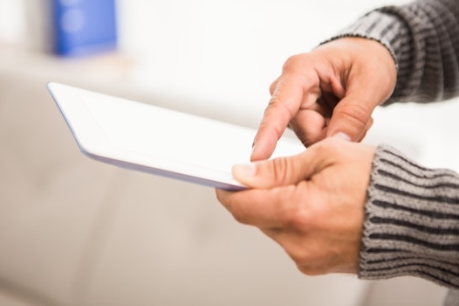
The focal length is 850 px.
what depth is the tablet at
0.712 m, roughly.
